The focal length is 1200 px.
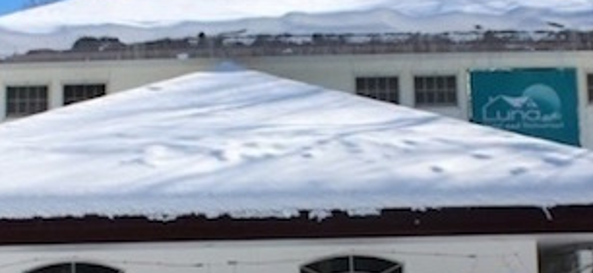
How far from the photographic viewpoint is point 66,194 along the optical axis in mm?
10999

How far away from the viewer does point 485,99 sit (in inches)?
638

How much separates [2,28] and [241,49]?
3.25 meters

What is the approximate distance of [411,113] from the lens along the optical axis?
554 inches

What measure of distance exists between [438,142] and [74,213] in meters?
3.99

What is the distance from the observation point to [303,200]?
10954 millimetres

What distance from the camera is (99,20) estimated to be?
16747 mm

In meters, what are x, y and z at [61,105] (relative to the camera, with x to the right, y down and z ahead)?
(-3.20, -0.42, 16.42)

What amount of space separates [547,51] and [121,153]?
672 cm

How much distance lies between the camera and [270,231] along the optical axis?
10.9 metres

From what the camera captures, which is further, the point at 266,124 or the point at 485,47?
the point at 485,47

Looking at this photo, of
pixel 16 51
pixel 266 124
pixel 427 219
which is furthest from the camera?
pixel 16 51

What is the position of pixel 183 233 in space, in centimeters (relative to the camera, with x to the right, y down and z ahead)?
(-103, 88, 1085)

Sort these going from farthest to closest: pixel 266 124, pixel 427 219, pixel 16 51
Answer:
pixel 16 51 > pixel 266 124 > pixel 427 219

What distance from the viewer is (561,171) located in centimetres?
1161

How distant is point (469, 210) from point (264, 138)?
2.65m

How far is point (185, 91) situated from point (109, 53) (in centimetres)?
189

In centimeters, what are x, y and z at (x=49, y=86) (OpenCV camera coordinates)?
(-338, -69, 1651)

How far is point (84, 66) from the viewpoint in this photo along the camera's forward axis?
16.3 m

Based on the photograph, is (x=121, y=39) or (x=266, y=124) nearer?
(x=266, y=124)

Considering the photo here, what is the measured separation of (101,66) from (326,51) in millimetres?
3054

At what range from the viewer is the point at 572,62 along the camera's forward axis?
1640cm
